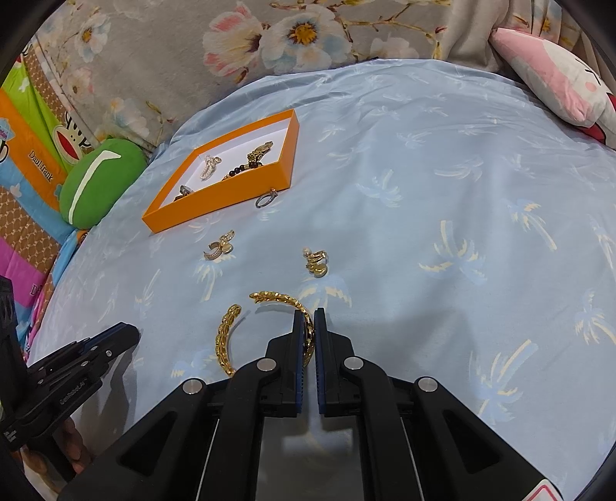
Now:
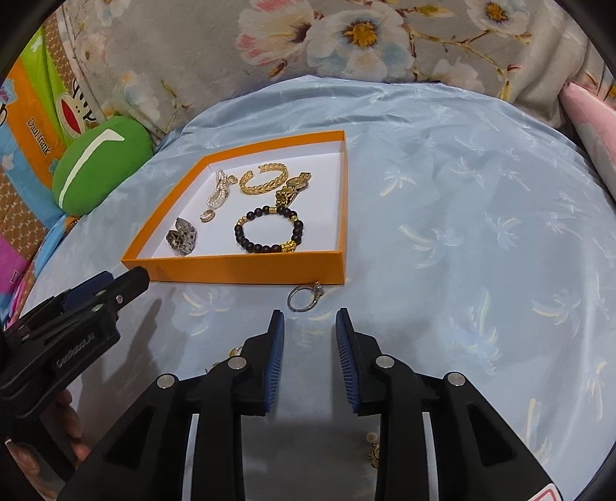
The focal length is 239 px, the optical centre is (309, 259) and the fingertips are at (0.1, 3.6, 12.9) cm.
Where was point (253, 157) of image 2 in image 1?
[230, 143]
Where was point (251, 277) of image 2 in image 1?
[232, 198]
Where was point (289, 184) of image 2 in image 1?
[257, 149]
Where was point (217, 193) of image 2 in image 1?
[207, 169]
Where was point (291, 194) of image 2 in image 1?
[258, 155]
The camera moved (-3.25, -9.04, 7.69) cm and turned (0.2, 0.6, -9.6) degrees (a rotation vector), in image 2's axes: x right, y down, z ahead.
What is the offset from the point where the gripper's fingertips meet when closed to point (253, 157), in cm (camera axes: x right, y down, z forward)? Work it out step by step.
Match in image 1: (230, 143)
Lens distortion: too large to triangulate
Estimated depth: about 30.4 cm
Right of the camera: about -7.9 cm
Down from the camera: about -14.1 cm
From the fingertips = (right, down, depth) - fingertips = (-7.9, -14.1, 30.4) - (0.1, 3.6, 12.9) = (-8.0, -17.7, 17.5) cm
Would the fingertips close on that exact spot? no
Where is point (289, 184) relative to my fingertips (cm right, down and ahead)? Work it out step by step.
Match in image 1: (257, 149)
Lens distortion: too large to triangulate
Estimated depth: about 23.7 cm
Right of the camera: about -2.1 cm
Down from the camera: about -7.7 cm
From the fingertips = (right, down, depth) - fingertips = (-2.1, -7.7, 23.7) - (0.1, 3.6, 12.9) = (-2.2, -11.3, 10.8) cm
Would the fingertips close on that exact spot? no
